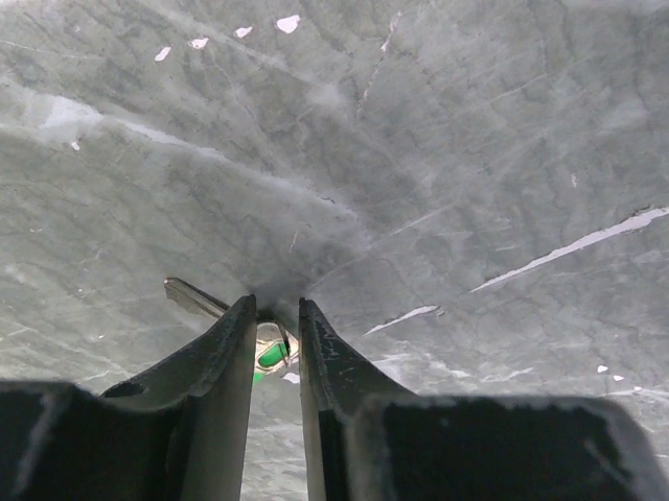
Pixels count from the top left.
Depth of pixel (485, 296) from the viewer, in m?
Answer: 0.157
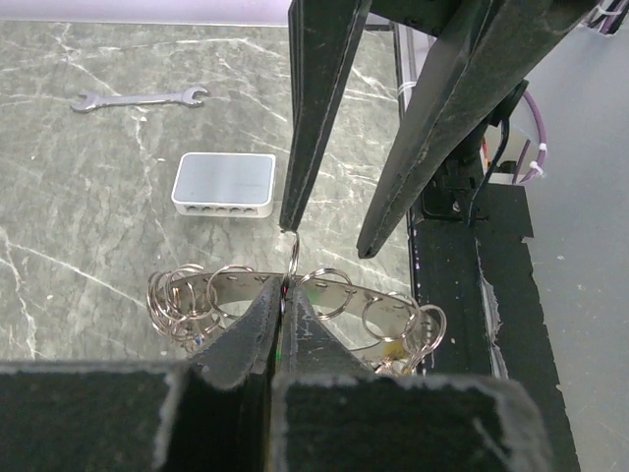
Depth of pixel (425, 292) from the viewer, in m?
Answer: 0.405
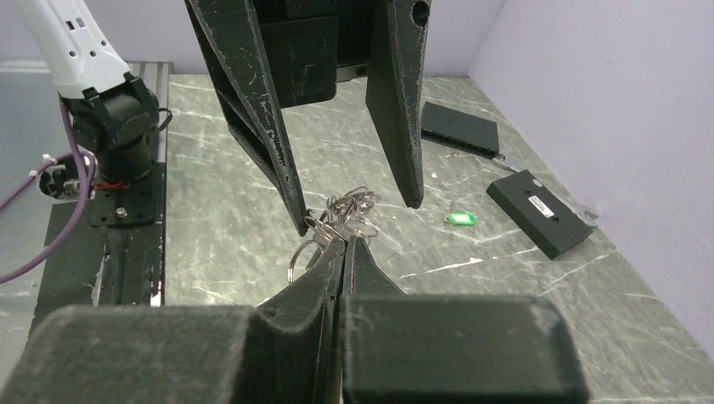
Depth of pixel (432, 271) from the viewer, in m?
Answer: 0.521
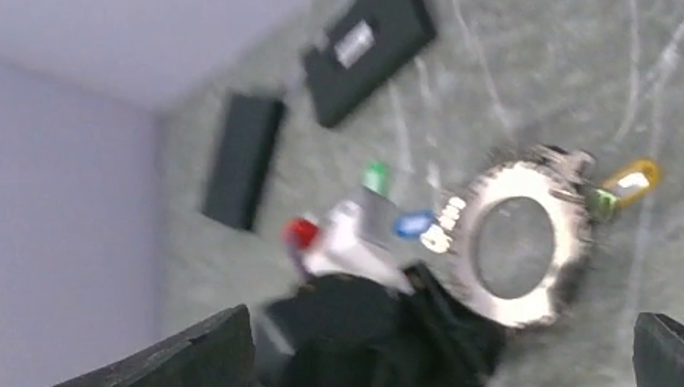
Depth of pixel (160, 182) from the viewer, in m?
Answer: 1.046
